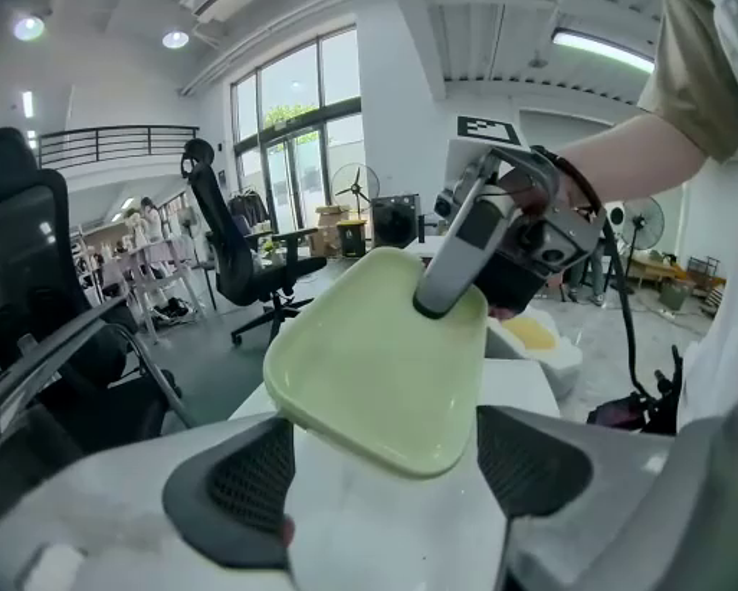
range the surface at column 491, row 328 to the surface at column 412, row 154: 277.5 centimetres
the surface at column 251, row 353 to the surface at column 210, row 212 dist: 79.0 centimetres
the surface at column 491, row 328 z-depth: 101.7 centimetres
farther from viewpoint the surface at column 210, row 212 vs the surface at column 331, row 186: The surface at column 331, row 186
